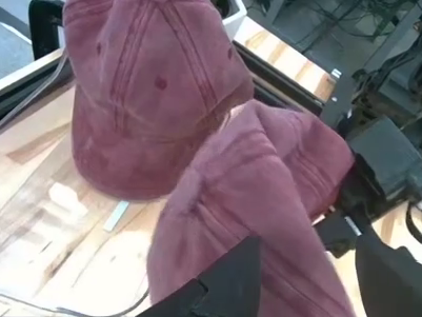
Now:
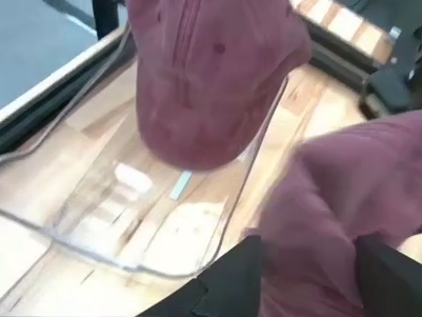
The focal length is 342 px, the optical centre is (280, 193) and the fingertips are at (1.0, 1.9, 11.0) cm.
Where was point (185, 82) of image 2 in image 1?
[124, 113]
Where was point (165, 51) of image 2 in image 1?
[103, 83]
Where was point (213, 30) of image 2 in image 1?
[154, 66]
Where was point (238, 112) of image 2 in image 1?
[179, 144]
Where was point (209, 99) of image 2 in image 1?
[150, 131]
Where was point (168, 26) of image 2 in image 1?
[108, 60]
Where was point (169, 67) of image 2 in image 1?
[108, 99]
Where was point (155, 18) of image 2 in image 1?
[94, 49]
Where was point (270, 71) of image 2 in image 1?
[211, 108]
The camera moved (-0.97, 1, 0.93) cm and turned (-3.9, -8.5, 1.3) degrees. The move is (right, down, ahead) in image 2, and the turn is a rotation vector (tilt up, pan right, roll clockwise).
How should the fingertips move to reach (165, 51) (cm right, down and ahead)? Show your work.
Match in image 1: (103, 83)
Lens distortion: small
Without the rotation = (103, 83) rotated by (3.9, 8.5, -1.3) degrees = (157, 68)
Parallax in y = 68 − 51 = 17 px
Pixels from centre = 68 − 193 = -125 px
Depth = (focal length × move down − pixels from centre × move ahead) / parallax = (342 × 1 − (-125) × 0.93) / 17 = (342 − (-116.25)) / 17 = 458.25 / 17 = 27.0 cm
Right of the camera = (x − centre x) × depth / focal length = (165 − 280) × 27.0 / 342 = -9.1 cm
Down from the camera = (y − centre y) × depth / focal length = (51 − 193) × 27.0 / 342 = -11.2 cm
From the fingertips = (right, down, depth) − fingertips = (-9.1, -11.2, 27.0) − (1.0, 1.9, 11.0) = (-10.1, -13.1, 16.0) cm
If I closed now, would that point be between the fingertips? no
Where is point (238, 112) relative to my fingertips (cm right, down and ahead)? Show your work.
Match in image 1: (179, 144)
Lens distortion: small
Without the rotation = (179, 144) rotated by (3.9, 8.5, -1.3) degrees = (230, 124)
Parallax in y = 124 − 112 = 12 px
Pixels from centre = 124 − 193 = -69 px
Depth = (focal length × move down − pixels from centre × move ahead) / parallax = (342 × 1 − (-69) × 0.93) / 12 = (342 − (-64.17)) / 12 = 406.17 / 12 = 33.8 cm
Right of the camera = (x − centre x) × depth / focal length = (238 − 280) × 33.8 / 342 = -4.2 cm
Down from the camera = (y − centre y) × depth / focal length = (112 − 193) × 33.8 / 342 = -8.0 cm
From the fingertips = (right, down, depth) − fingertips = (-4.2, -8.0, 33.8) − (1.0, 1.9, 11.0) = (-5.2, -9.9, 22.8) cm
If I closed now, would that point be between the fingertips? no
